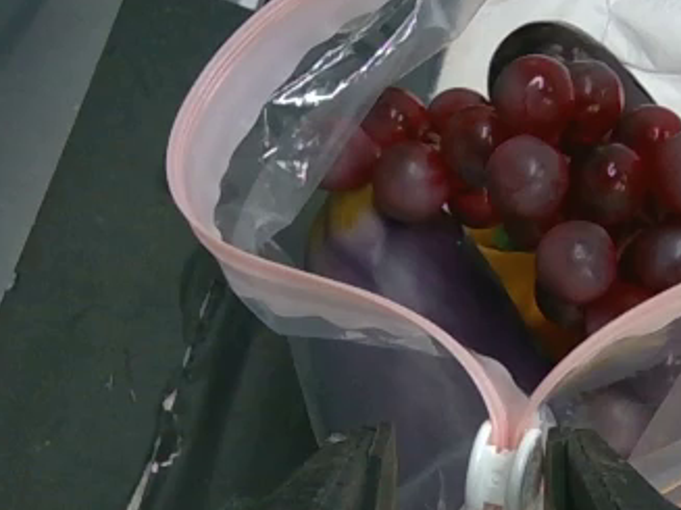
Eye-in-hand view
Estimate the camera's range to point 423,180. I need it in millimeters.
about 223 millimeters

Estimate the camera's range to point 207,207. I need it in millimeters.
about 194 millimeters

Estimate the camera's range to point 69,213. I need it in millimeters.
about 376 millimeters

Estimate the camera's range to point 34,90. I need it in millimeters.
about 392 millimeters

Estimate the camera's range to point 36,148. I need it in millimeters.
about 385 millimeters

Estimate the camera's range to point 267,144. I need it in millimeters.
about 215 millimeters

